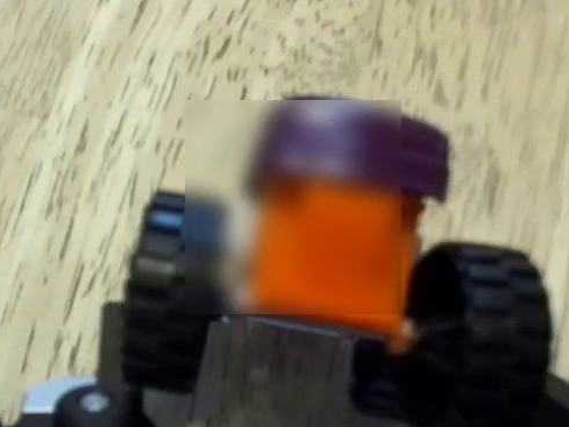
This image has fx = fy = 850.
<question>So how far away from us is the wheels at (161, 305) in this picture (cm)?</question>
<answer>The depth is 11.4cm.</answer>
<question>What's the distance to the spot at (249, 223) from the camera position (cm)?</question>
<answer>The camera is 12.0cm from the spot at (249, 223).</answer>
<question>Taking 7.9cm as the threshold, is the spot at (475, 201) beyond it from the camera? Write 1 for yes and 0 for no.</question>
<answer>1</answer>
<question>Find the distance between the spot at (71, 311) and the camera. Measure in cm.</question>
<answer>Looks like 17.3cm.</answer>
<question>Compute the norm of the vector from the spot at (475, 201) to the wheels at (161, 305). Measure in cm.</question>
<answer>I'd say 8.7cm.</answer>
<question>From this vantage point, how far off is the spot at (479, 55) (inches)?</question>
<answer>It's about 7.6in away.</answer>
